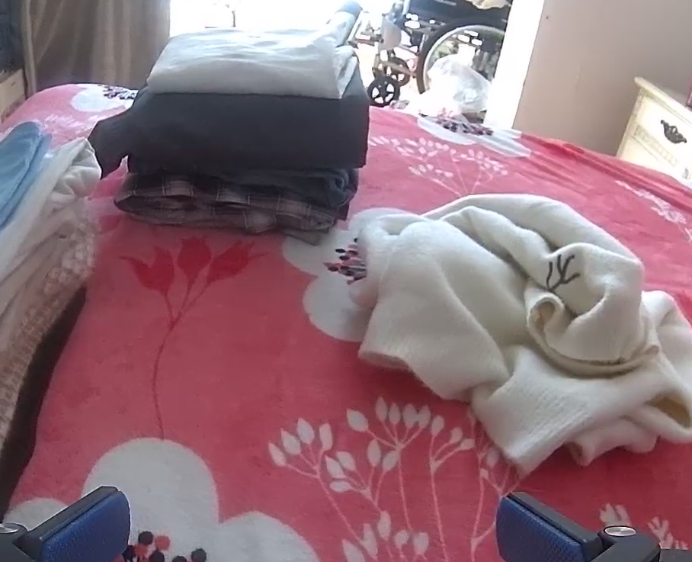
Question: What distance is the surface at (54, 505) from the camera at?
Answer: 0.320 m

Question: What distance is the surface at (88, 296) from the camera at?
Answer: 0.496 m

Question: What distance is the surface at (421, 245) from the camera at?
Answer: 0.468 m

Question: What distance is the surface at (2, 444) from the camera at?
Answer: 0.327 m

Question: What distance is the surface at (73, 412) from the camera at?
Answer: 0.385 m

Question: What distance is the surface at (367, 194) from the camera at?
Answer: 0.729 m

